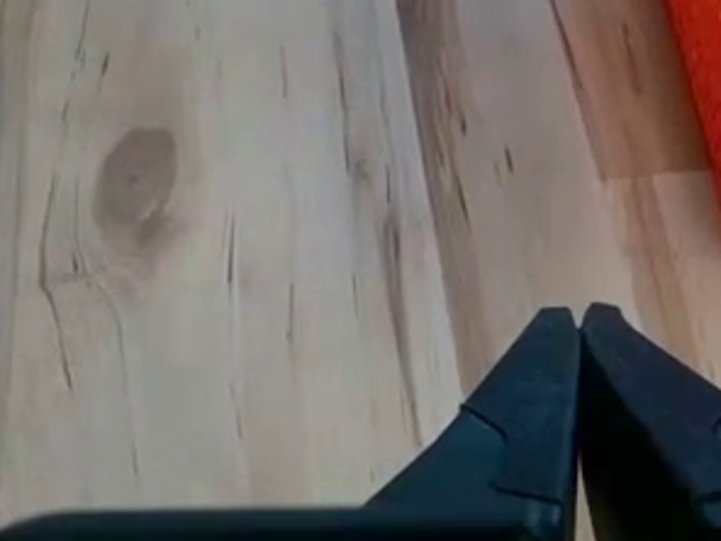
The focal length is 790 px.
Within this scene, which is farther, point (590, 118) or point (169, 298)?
point (590, 118)

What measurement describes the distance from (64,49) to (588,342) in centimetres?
16.5

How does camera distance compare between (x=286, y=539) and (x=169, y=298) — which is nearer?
(x=286, y=539)

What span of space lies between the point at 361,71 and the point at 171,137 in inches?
1.94

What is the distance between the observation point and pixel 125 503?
0.162m

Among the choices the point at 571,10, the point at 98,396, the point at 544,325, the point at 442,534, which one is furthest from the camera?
the point at 571,10

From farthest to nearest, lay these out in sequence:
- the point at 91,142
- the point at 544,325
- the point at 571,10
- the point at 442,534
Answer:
the point at 571,10 → the point at 91,142 → the point at 544,325 → the point at 442,534

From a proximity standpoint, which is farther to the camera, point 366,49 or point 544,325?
point 366,49

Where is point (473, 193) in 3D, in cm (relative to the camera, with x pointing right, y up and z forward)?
(2.8, 1.9, 19.1)

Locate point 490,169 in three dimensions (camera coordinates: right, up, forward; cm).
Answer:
(3.3, 2.5, 19.4)

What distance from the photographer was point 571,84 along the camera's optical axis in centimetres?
20.6

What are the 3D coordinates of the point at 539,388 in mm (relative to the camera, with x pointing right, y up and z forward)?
(18, -12, 76)

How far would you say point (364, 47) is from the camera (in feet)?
0.685

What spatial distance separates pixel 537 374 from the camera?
0.080m

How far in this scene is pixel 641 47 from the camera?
212 mm

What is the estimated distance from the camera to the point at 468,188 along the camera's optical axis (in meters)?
0.192

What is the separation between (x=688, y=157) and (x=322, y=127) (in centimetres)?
9.5

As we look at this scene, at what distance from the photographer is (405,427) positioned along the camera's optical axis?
0.551ft

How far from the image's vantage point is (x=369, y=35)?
8.28 inches

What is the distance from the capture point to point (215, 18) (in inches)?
8.31

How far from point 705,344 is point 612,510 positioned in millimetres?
110

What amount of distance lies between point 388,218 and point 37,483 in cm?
8.7

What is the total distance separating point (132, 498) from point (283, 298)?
48 mm
